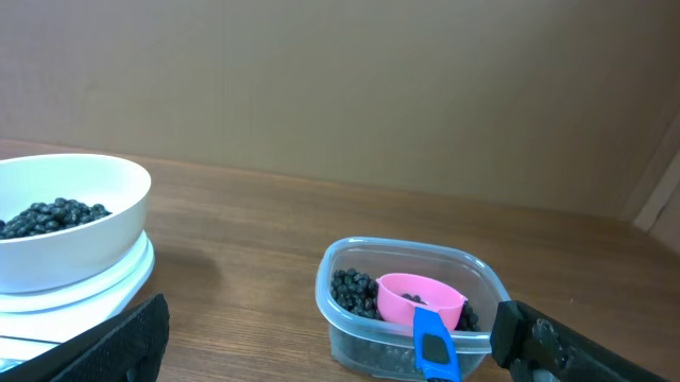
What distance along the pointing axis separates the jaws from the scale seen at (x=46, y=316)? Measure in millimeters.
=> ~131 millimeters.
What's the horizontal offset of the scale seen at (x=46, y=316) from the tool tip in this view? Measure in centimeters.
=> 23.1 centimeters left.
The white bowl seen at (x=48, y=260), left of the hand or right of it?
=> Left.
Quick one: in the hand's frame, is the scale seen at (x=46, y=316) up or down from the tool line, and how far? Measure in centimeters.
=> 13.3 centimeters down.
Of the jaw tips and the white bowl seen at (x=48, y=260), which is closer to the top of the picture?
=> The white bowl seen at (x=48, y=260).
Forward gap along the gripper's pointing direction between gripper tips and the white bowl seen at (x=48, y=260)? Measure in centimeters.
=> ~13.3 centimeters.
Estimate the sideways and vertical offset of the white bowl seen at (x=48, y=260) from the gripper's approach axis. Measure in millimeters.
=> 212 millimeters left; 80 millimeters down.
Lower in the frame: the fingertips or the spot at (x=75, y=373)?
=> The spot at (x=75, y=373).
